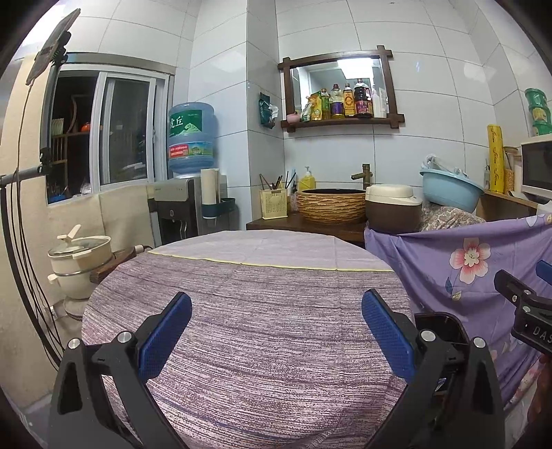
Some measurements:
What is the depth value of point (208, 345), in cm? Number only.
26.8
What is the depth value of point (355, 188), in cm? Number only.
119.4
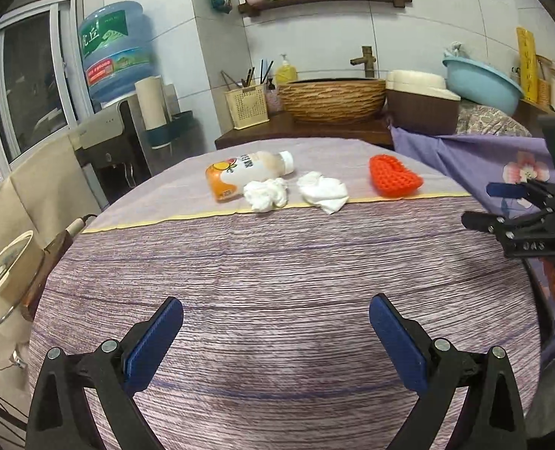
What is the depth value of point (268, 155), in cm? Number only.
36.0
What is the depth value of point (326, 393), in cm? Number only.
13.5
